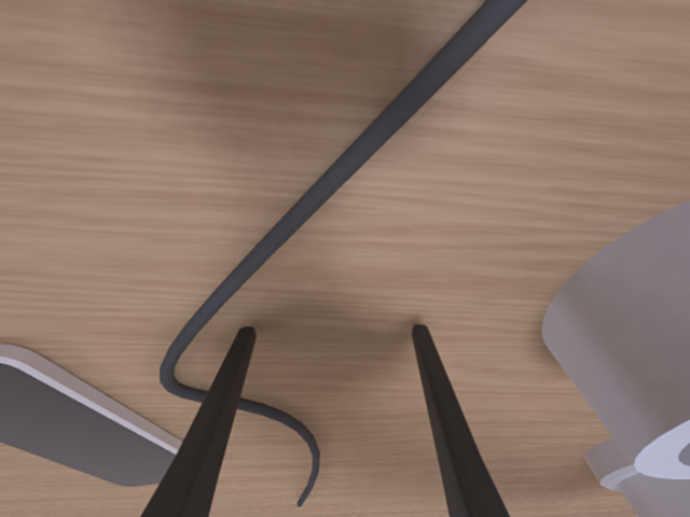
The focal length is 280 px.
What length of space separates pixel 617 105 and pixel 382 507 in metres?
0.41

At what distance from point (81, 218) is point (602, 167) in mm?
151

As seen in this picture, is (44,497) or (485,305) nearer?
(485,305)

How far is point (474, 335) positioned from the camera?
12.3 cm

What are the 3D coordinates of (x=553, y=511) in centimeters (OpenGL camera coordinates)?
(27.6, -33.5, -36.5)

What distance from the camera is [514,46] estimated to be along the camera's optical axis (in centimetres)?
6.0

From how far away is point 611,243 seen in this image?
0.09m

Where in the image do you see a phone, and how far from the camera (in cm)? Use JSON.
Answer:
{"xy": [78, 422], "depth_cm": 14.0}

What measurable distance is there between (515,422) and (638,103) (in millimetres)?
192

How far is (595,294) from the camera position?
0.09 metres

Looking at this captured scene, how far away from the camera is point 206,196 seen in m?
0.08

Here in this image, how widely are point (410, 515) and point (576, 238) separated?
41.2 cm

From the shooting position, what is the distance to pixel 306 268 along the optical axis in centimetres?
9.6

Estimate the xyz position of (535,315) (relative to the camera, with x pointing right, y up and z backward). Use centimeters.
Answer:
(8.0, -2.4, -11.6)

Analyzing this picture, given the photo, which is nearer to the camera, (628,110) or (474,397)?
(628,110)

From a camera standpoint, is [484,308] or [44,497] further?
[44,497]

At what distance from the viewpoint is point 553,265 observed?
0.10 meters

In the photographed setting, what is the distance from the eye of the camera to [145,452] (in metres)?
0.17
